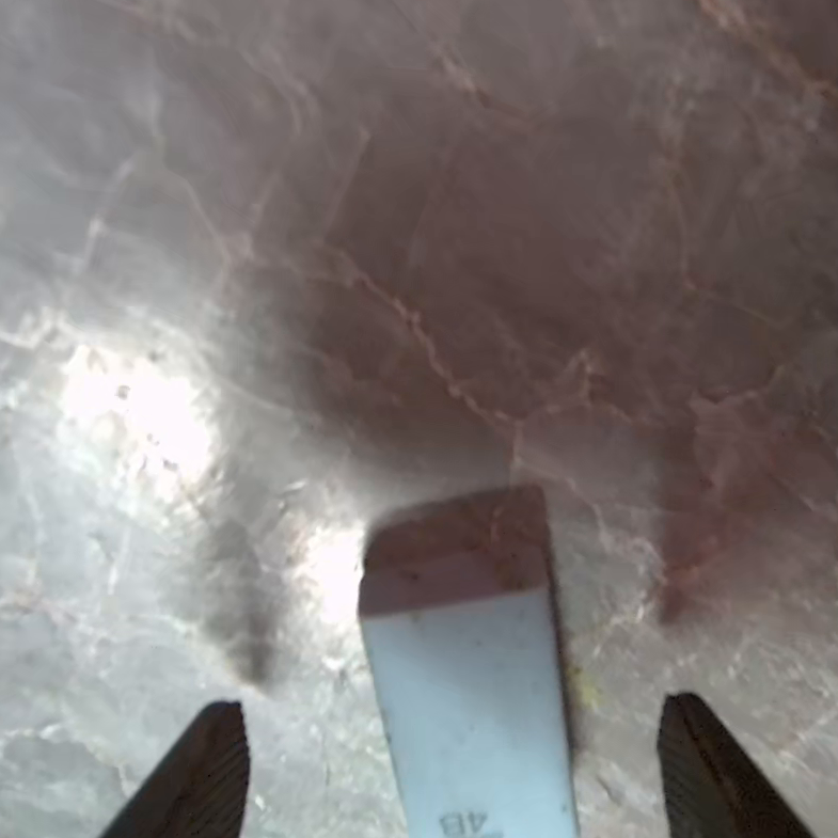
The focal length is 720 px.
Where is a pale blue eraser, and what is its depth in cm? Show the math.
Location: (456, 583)
Opposite edges: (376, 691), (559, 671)
Size in the image = sqrt((559 - 376)^2 + (691 - 671)^2) = 184 px
Actual size: about 2.4 cm
Depth = focal length * actual size / size in the image = 720 * 2.4 / 184 = 9.4 cm
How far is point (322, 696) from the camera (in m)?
0.106
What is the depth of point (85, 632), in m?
0.100
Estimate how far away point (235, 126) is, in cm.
7.9
